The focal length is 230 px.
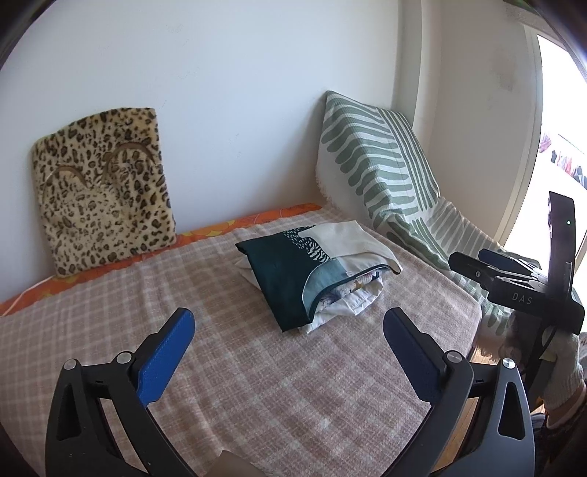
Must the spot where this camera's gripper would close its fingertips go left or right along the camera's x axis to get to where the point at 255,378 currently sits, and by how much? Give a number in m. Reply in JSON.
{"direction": "left", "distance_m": 0.045}

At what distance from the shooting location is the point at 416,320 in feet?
1.171

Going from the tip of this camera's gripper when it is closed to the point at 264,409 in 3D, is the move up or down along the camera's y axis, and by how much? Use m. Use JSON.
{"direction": "down", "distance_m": 0.170}

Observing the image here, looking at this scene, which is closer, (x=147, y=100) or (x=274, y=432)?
(x=274, y=432)

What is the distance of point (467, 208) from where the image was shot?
1.051 m

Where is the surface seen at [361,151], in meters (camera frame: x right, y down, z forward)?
(0.231, -0.295, 0.657)

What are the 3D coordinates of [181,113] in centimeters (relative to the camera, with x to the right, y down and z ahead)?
(-27.2, -32.8, 45.3)

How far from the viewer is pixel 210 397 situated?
0.733 feet

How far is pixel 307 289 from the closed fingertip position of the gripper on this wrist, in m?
0.213

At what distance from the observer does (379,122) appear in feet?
2.517

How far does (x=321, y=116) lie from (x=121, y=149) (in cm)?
65.1

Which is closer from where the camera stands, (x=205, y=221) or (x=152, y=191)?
(x=152, y=191)

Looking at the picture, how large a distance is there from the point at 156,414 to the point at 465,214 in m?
1.582

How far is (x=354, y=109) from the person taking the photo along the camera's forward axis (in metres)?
0.683

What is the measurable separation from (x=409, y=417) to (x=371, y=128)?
2.739 feet

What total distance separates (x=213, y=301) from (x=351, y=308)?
0.233 metres

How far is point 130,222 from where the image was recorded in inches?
16.75

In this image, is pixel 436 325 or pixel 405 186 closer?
pixel 436 325

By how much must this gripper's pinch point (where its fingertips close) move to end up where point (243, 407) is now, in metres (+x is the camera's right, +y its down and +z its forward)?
(-0.057, 0.167, 0.089)

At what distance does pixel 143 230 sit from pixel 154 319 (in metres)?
0.234

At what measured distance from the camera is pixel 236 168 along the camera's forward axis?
2.076 feet

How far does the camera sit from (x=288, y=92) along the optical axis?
0.597 metres

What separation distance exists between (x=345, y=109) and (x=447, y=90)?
908 millimetres

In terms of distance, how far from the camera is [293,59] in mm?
539

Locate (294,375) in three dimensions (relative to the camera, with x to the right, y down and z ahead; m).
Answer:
(0.007, 0.179, 0.267)

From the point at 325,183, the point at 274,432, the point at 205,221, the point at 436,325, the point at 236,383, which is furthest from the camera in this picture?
the point at 325,183

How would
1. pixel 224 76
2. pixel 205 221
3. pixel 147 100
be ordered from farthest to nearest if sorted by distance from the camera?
1. pixel 205 221
2. pixel 224 76
3. pixel 147 100
